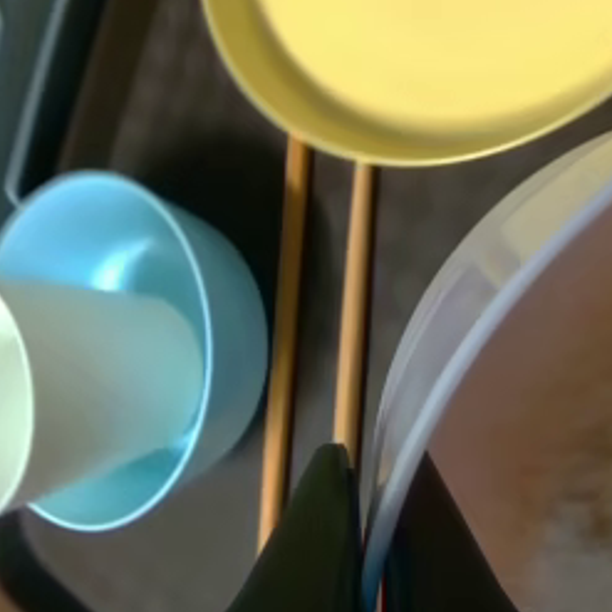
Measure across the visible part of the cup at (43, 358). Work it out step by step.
Physical span ≈ 6.3 cm
Edge pixels: (43, 283), (43, 494)
Span in pixels = 494 − 283 = 211 px
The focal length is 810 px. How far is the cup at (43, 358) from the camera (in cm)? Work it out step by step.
Depth = focal length × physical span ÷ span in pixels = 810 × 6.3 ÷ 211 = 24.2 cm
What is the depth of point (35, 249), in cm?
30.1
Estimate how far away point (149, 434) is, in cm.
26.7
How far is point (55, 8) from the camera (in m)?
0.316
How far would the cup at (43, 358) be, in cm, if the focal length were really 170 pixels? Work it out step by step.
Depth = focal length × physical span ÷ span in pixels = 170 × 6.3 ÷ 211 = 5.1 cm
